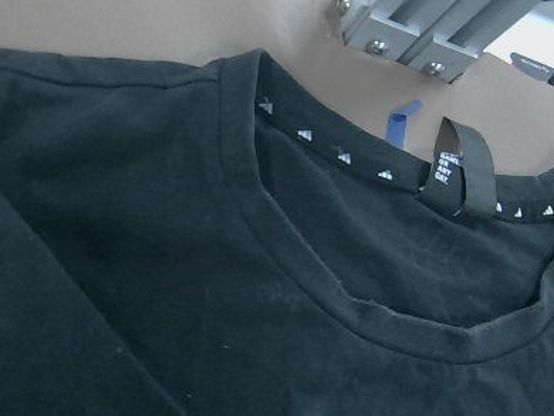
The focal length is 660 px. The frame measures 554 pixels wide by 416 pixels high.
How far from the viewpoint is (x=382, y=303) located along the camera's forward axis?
0.27 m

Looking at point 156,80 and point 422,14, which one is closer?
point 156,80

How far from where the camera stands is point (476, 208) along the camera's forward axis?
11.89 inches

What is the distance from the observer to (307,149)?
29.2 centimetres

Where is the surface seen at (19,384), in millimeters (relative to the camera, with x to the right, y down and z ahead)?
(-81, 55, 200)

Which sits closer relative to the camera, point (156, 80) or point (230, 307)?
point (230, 307)

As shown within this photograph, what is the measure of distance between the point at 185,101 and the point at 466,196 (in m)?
0.13

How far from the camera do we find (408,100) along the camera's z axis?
0.33 meters

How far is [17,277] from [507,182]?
23.1 cm

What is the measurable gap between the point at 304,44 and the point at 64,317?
0.17 meters

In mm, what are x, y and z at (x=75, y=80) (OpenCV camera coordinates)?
(-77, -49, 251)

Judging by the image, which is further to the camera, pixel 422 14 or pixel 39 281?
pixel 422 14

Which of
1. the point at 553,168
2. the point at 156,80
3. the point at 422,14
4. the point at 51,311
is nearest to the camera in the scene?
the point at 51,311

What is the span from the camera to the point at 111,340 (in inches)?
8.51

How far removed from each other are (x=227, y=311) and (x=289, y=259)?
0.113ft

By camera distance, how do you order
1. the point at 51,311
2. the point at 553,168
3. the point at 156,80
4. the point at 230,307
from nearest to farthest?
the point at 51,311
the point at 230,307
the point at 156,80
the point at 553,168

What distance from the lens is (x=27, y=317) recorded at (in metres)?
0.21

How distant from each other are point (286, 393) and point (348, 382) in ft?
0.09

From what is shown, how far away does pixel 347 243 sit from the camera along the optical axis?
27.8 centimetres

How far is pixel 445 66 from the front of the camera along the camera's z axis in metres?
0.33

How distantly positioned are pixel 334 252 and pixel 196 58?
102 mm

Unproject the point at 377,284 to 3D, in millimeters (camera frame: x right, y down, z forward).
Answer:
(41, 32, 277)

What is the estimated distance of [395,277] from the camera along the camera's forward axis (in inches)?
11.09
